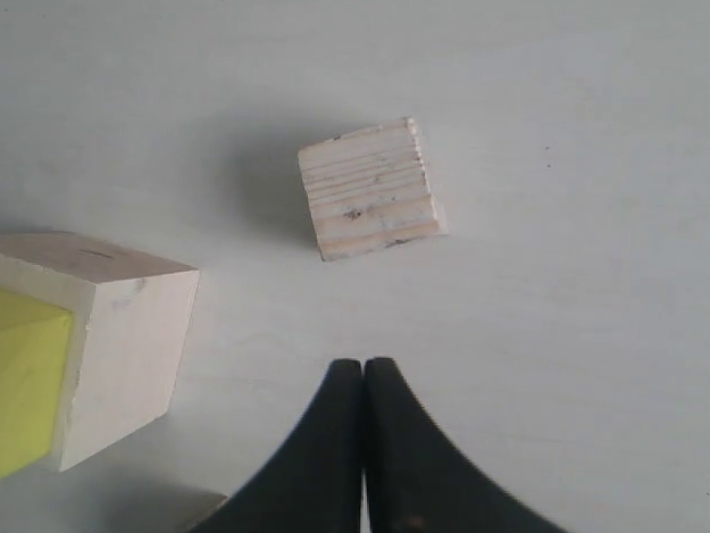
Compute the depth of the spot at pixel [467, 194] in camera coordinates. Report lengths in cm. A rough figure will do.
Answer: About 26cm.
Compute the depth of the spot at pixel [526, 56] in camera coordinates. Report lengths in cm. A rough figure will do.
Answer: About 25cm.
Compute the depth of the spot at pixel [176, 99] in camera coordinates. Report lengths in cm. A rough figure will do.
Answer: About 29cm.
